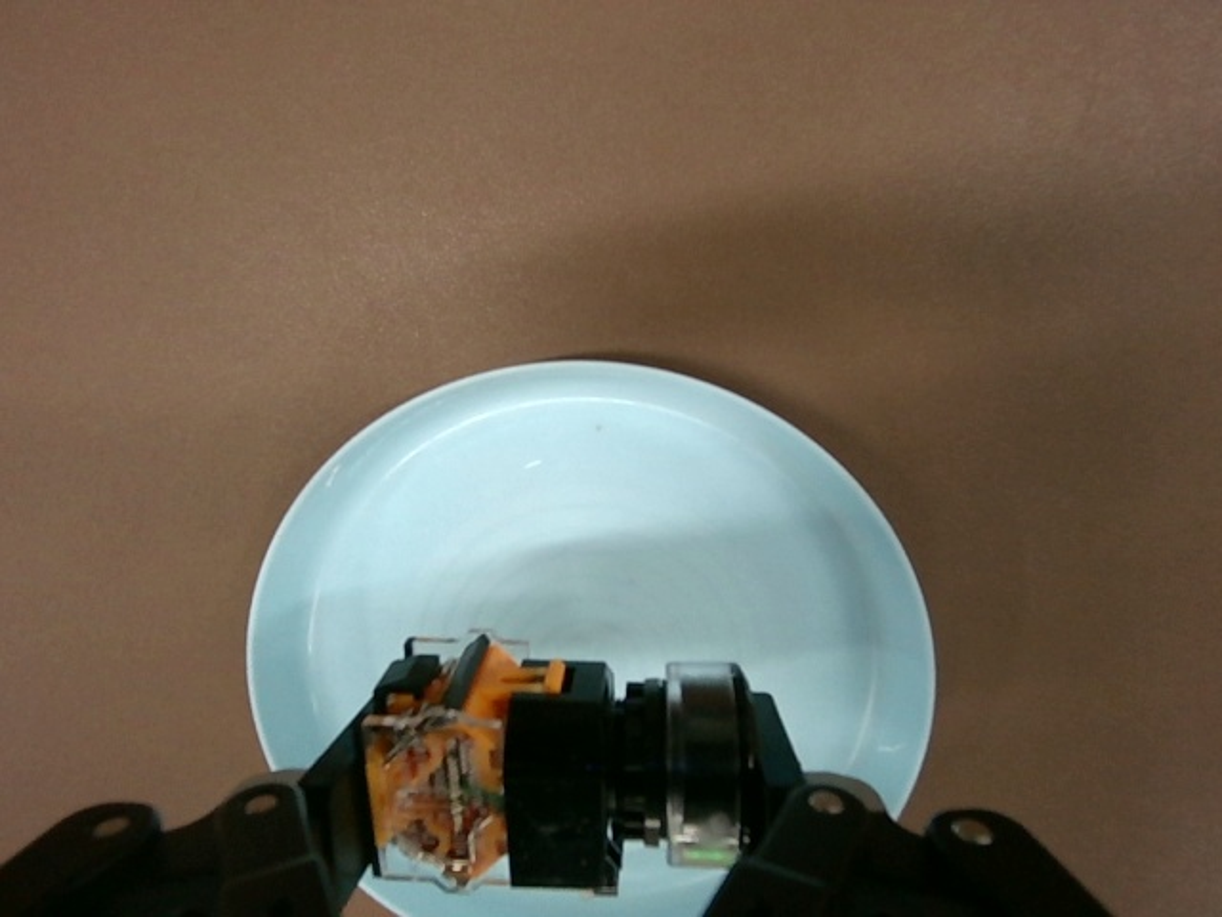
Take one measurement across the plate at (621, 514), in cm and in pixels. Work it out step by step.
True size ≈ 16.9 cm
Edges: (268, 552), (921, 600)
Apparent size = √((921 - 268)² + (600 - 552)²) = 655 px
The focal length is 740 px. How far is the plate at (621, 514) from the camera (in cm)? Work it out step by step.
Distance = focal length × true size / apparent size = 740 × 16.9 / 655 = 19.1 cm
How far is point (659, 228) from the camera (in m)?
0.187
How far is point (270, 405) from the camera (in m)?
0.204
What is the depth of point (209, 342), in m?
0.201
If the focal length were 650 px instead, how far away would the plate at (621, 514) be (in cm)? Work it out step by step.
Distance = focal length × true size / apparent size = 650 × 16.9 / 655 = 16.8 cm
